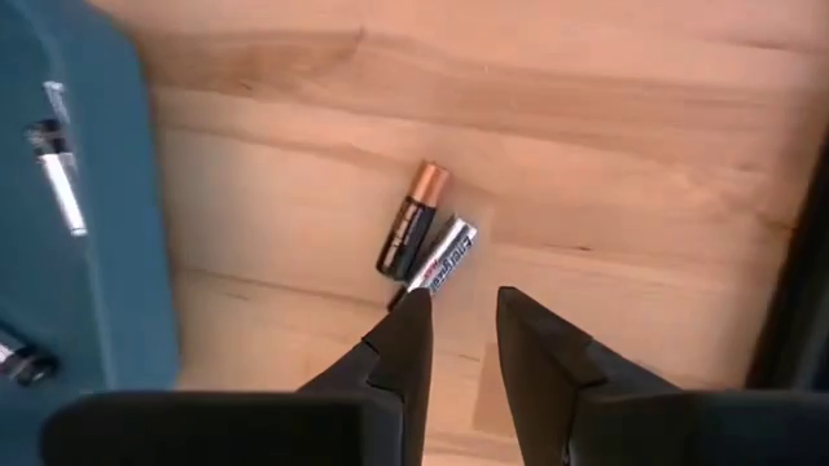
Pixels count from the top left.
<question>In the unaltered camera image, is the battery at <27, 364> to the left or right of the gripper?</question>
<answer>left</answer>
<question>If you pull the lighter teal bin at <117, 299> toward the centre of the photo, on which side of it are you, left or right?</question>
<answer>right</answer>
